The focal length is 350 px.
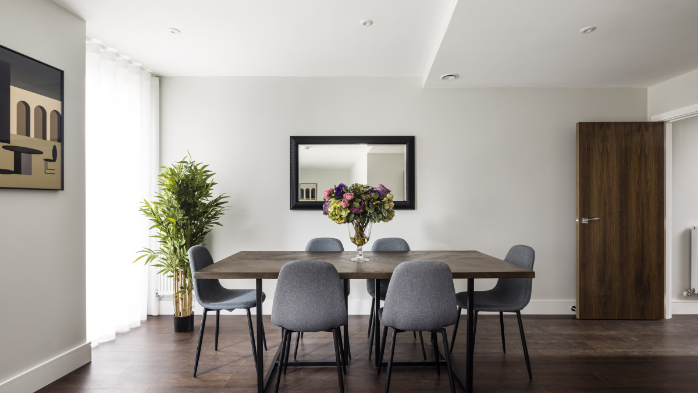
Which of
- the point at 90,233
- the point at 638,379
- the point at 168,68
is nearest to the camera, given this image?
the point at 638,379

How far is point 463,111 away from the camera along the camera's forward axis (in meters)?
3.96

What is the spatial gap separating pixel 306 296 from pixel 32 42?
2424mm

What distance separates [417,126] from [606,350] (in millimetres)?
2665

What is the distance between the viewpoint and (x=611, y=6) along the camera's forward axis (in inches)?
90.2

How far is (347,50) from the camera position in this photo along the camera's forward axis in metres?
3.27

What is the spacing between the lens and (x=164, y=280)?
3.83 m

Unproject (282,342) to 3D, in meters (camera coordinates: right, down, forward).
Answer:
(-0.43, 0.95, 2.30)

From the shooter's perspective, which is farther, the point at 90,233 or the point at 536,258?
the point at 536,258

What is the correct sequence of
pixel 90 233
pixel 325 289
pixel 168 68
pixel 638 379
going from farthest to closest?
pixel 168 68
pixel 90 233
pixel 638 379
pixel 325 289

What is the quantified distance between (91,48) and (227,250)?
224 centimetres

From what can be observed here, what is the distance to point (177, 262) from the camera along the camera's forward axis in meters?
3.33

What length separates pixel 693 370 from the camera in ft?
8.40

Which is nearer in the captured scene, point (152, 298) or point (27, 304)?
point (27, 304)

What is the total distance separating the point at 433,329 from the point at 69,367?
258 cm

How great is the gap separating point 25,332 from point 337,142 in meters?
2.93

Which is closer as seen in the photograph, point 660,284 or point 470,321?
point 470,321

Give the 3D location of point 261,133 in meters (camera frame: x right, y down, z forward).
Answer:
(-0.98, -0.71, 3.94)

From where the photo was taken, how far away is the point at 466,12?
2354 millimetres

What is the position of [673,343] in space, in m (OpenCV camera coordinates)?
(2.82, 1.27, 3.07)

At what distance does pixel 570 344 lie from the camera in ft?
9.93

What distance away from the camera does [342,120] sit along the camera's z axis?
3941 millimetres

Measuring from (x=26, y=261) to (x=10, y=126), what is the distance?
0.84 m
